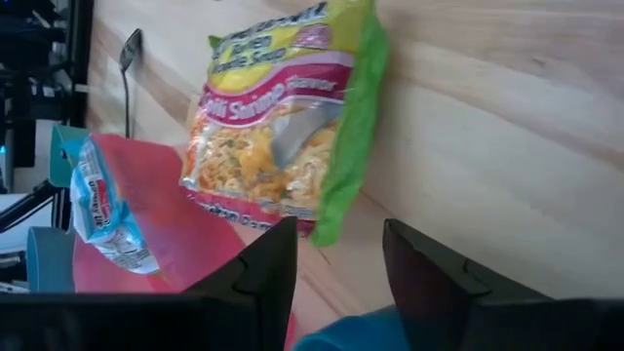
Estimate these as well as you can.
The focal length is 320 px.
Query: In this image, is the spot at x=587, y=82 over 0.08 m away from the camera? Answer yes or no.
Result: yes
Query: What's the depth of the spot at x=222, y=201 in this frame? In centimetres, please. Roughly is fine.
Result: The camera is 18 cm from the spot at x=222, y=201.
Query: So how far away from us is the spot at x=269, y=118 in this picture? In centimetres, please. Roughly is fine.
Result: I'd estimate 16 cm.
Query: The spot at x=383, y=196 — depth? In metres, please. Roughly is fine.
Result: About 0.17 m.
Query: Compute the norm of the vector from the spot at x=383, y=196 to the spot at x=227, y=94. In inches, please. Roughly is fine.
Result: Close to 4 in.
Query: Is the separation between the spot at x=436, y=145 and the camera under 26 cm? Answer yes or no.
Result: yes
